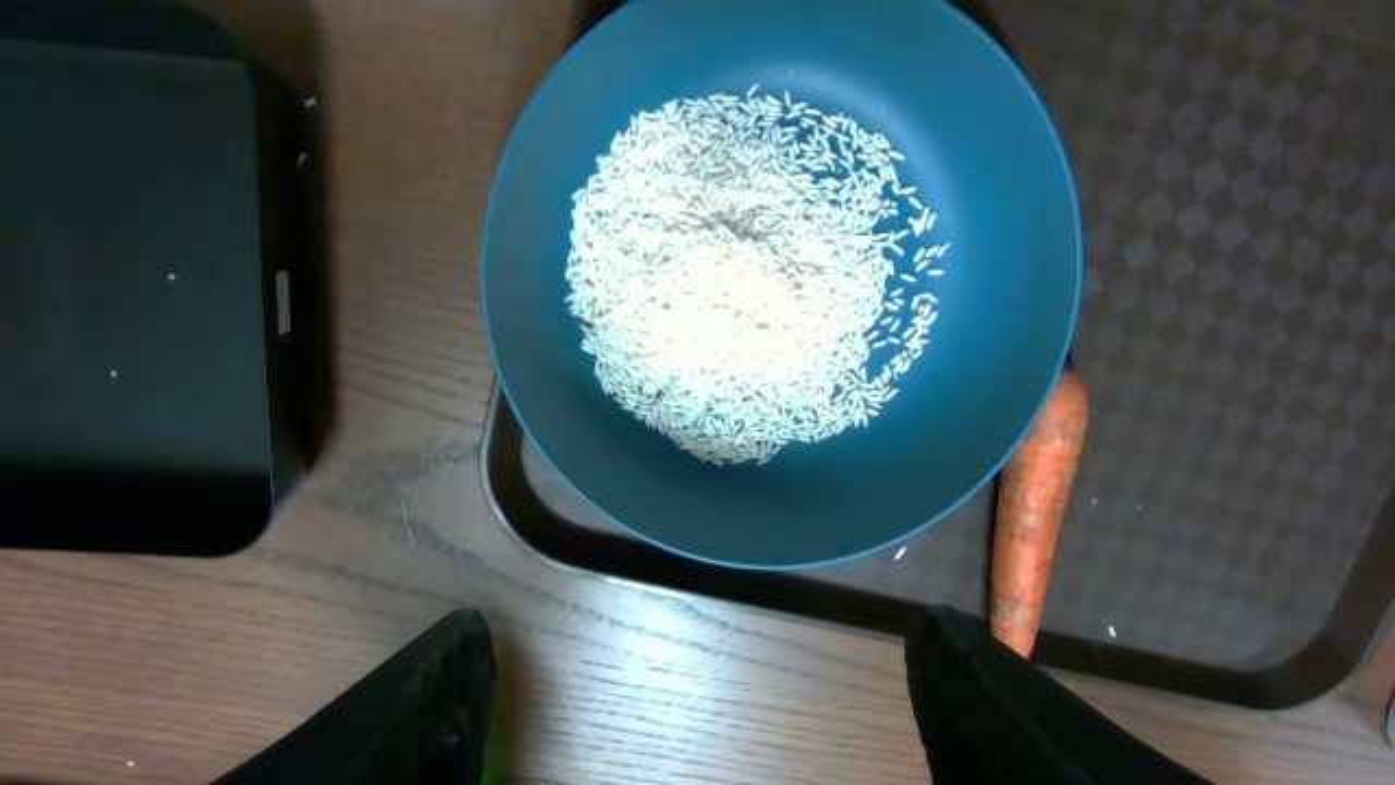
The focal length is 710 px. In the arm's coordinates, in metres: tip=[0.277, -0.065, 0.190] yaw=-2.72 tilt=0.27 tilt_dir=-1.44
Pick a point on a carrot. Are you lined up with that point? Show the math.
Carrot: pixel (1038, 476)
Spot straight below the gripper: (663, 382)
Gap right in the image ≈ 0.148 m
Gap up in the image ≈ -0.035 m
Image right, in the arm's axes = (cos(yaw), sin(yaw)) = (cos(-2.72), sin(-2.72)) = (-0.912, -0.409)
Image up, in the arm's axes = (-sin(yaw), cos(yaw)) = (0.409, -0.912)
Move = gap right × image right + gap up × image up = 0.148 × (-0.912, -0.409) + (-0.035) × (0.409, -0.912) = (-0.149, -0.029) m
New position = tip + move = (0.277, -0.065) + (-0.149, -0.029) = (0.128, -0.094) m
Length of the move = √((-0.149)² + (-0.029)²) = 0.152 m
Lined up (within 0.02 m)? 0.152 ≥ 0.02, so no
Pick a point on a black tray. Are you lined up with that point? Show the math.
Black tray: pixel (1217, 97)
Spot straight below the gripper: (663, 382)
Gap right in the image ≈ 0.220 m
Gap up in the image ≈ 0.114 m
Image right, in the arm's axes = (cos(yaw), sin(yaw)) = (cos(-2.72), sin(-2.72)) = (-0.912, -0.409)
Image up, in the arm's axes = (-sin(yaw), cos(yaw)) = (0.409, -0.912)
Move = gap right × image right + gap up × image up = 0.220 × (-0.912, -0.409) + 0.114 × (0.409, -0.912) = (-0.154, -0.194) m
New position = tip + move = (0.277, -0.065) + (-0.154, -0.194) = (0.123, -0.259) m
Length of the move = √((-0.154)² + (-0.194)²) = 0.248 m
Lined up (within 0.02 m)? 0.248 ≥ 0.02, so no
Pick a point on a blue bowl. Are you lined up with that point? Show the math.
Blue bowl: pixel (888, 62)
Spot straight below the gripper: (663, 382)
Gap right in the image ≈ 0.080 m
Gap up in the image ≈ 0.119 m
Image right, in the arm's axes = (cos(yaw), sin(yaw)) = (cos(-2.72), sin(-2.72)) = (-0.912, -0.409)
Image up, in the arm's axes = (-sin(yaw), cos(yaw)) = (0.409, -0.912)
Move = gap right × image right + gap up × image up = 0.080 × (-0.912, -0.409) + 0.119 × (0.409, -0.912) = (-0.024, -0.141) m
New position = tip + move = (0.277, -0.065) + (-0.024, -0.141) = (0.253, -0.206) m
Length of the move = √((-0.024)² + (-0.141)²) = 0.143 m
Lined up (within 0.02 m)? 0.143 ≥ 0.02, so no
